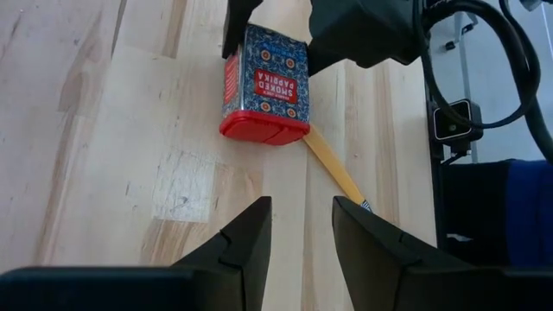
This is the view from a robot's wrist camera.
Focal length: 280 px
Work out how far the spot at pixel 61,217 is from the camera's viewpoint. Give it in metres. 0.17 m
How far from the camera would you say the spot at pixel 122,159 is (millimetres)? 196 mm
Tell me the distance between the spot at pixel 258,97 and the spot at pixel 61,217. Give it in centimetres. 15 cm
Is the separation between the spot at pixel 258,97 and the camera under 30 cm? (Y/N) Y
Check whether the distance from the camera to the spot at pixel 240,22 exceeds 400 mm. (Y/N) N
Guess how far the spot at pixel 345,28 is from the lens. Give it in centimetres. 14 cm
